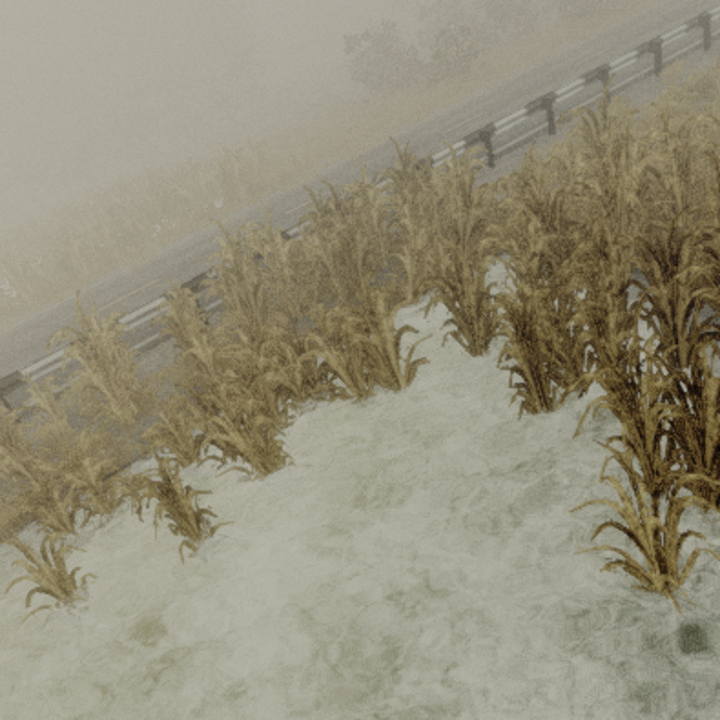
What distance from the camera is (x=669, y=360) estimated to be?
22.0 ft

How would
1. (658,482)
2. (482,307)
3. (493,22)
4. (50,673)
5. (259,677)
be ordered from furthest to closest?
(493,22) > (482,307) > (50,673) > (259,677) > (658,482)

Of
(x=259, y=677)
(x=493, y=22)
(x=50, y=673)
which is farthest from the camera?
(x=493, y=22)

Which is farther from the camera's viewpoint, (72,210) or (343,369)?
(72,210)

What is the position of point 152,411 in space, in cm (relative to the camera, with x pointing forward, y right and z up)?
(918, -344, -85)

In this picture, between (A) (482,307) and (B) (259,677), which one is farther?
(A) (482,307)

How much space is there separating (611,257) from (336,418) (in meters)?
4.07

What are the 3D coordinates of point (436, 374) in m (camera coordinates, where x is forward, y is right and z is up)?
(8.71, 1.06, -0.25)

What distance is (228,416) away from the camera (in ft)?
22.4

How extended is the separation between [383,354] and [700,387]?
3.88m

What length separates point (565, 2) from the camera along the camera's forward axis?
102 ft

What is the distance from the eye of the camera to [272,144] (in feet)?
102

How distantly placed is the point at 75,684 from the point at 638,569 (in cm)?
566

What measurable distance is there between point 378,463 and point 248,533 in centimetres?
188

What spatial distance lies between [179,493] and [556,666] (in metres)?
3.93

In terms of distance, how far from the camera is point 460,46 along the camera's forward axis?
2823cm

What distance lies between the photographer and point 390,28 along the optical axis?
30.4m

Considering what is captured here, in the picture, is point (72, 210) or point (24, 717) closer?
point (24, 717)

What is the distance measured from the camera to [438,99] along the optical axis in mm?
26165

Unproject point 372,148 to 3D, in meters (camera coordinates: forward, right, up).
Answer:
(21.35, 0.29, 7.32)

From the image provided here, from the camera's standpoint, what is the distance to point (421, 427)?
778 cm

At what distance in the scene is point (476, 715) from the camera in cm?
446
